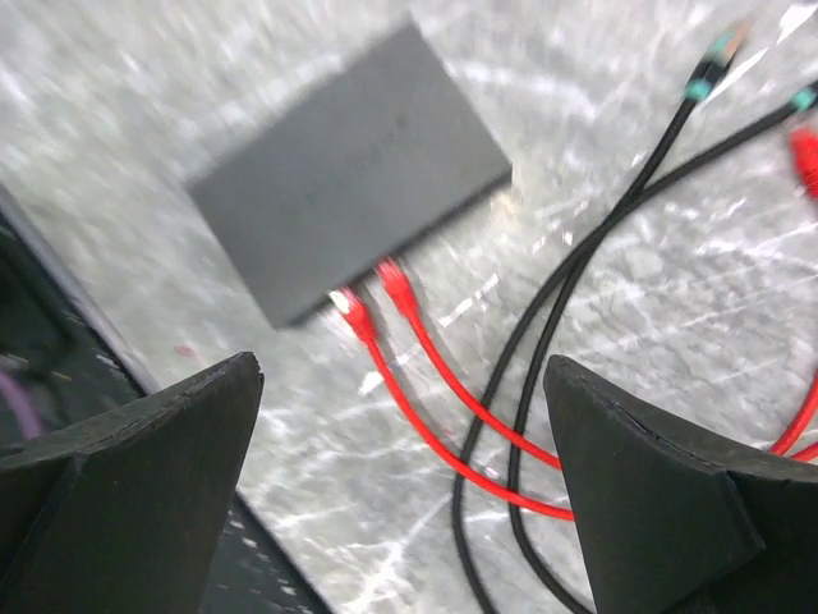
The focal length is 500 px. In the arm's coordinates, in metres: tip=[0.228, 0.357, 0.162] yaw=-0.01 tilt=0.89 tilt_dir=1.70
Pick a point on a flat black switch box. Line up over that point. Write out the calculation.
Flat black switch box: at (348, 189)
Where the gripper would land: (453, 336)
Gap right in the image ≈ -0.055 m
Gap up in the image ≈ 0.080 m
Image right, in the arm's axes = (cos(yaw), sin(yaw)) = (cos(-0.01), sin(-0.01)) = (1.000, -0.010)
Image up, in the arm's axes = (-sin(yaw), cos(yaw)) = (0.010, 1.000)
Move = gap right × image right + gap up × image up = -0.055 × (1.000, -0.010) + 0.080 × (0.010, 1.000) = (-0.054, 0.081) m
New position = tip + move = (0.228, 0.357) + (-0.054, 0.081) = (0.174, 0.438) m
Length of the move = √((-0.054)² + 0.081²) = 0.097 m
Lined up before moving (within 0.02 m)? 0.097 ≥ 0.02, so no
